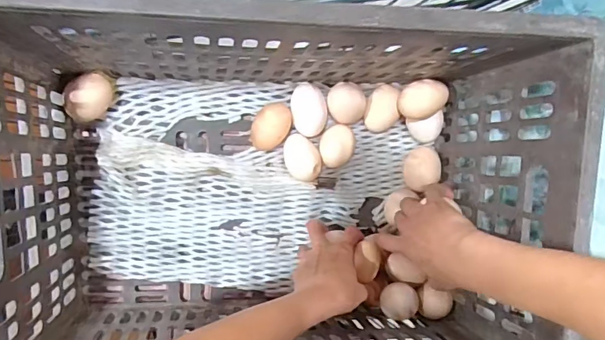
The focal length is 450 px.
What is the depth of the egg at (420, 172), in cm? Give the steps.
Endpoints: (422, 145), (422, 192)
True span ≈ 5.7 cm
Span in the image = 192 - 145 = 47 px
Depth = focal length * true span / span in the image = 450 * 5.7 / 47 = 54.6 cm
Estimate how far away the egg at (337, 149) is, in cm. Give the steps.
Endpoints: (336, 124), (336, 168)
True span ≈ 5.2 cm
Span in the image = 168 - 124 = 44 px
Depth = focal length * true span / span in the image = 450 * 5.2 / 44 = 53.2 cm
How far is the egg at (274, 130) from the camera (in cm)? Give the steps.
Endpoints: (271, 103), (271, 151)
True span ≈ 5.4 cm
Span in the image = 151 - 103 = 48 px
Depth = focal length * true span / span in the image = 450 * 5.4 / 48 = 50.6 cm
